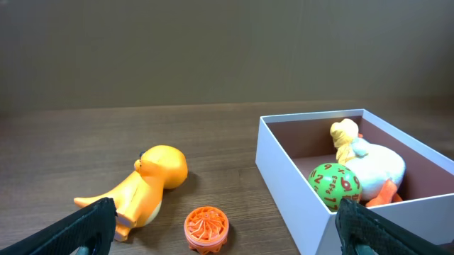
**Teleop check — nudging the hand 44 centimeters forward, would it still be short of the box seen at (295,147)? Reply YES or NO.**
NO

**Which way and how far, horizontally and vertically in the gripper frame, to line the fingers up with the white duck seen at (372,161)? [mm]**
195 millimeters to the right; 104 millimeters down

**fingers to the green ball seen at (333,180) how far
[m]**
0.228 meters

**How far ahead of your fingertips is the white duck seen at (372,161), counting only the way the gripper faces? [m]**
0.186 meters

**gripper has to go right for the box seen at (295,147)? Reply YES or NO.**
YES

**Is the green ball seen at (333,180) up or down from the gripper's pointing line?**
down

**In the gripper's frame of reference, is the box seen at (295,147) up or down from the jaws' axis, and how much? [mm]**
137 millimeters down

